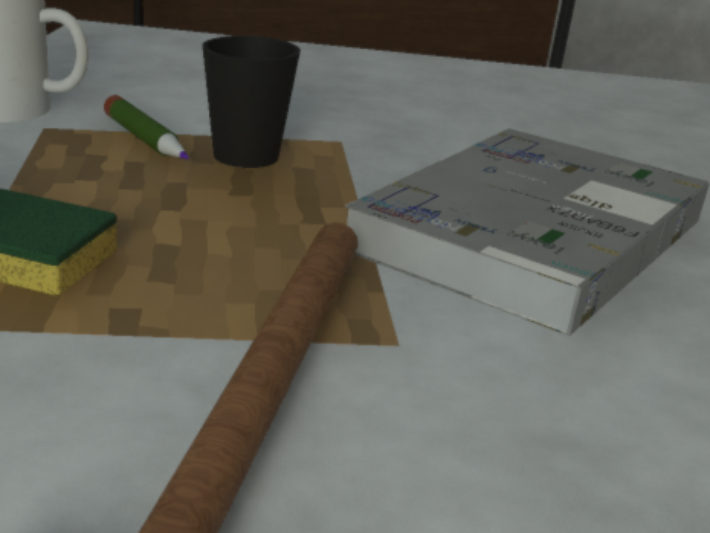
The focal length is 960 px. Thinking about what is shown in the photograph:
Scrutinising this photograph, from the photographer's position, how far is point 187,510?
324mm

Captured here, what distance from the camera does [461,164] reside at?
0.661m

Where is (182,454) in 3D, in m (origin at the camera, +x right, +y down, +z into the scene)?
(-0.072, 0.079, 0.392)

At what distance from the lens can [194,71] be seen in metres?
0.925

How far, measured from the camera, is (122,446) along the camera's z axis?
39.2 cm

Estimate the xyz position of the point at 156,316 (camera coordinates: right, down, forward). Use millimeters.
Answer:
(-104, 26, 492)

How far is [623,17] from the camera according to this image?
2.041 m

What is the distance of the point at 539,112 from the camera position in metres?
0.896

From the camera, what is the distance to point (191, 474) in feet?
1.122

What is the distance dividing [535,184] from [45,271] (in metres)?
0.320

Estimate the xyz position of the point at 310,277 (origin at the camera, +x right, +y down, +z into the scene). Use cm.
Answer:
(-2.3, 0.6, 49.5)

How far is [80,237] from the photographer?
51.2 centimetres

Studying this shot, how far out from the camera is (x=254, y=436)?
14.84 inches
